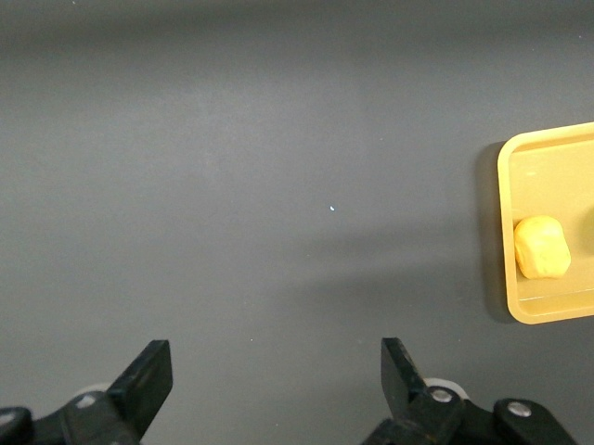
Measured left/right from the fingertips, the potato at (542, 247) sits 32.5 centimetres right.
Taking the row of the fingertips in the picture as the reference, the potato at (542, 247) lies above it.
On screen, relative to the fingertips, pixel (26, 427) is lower.
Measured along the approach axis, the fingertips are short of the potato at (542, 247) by 30.2 centimetres.
